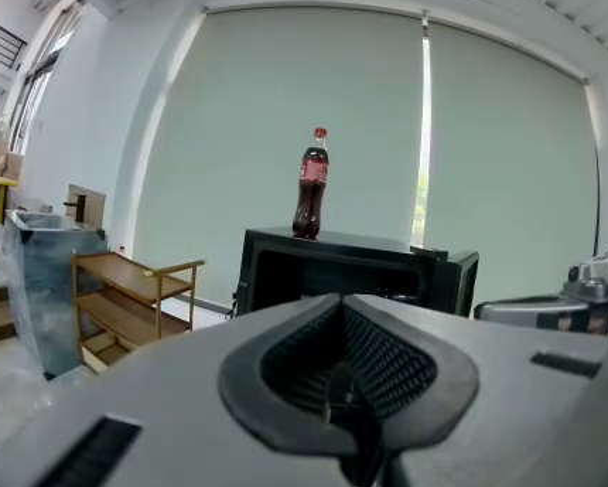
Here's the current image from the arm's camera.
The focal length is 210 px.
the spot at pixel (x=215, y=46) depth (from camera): 116.1 centimeters
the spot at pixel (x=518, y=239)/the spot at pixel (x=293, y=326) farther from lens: the spot at pixel (x=518, y=239)
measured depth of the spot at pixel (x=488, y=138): 91.5 centimeters
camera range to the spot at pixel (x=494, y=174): 94.3 centimeters
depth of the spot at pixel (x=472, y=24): 73.3 centimeters
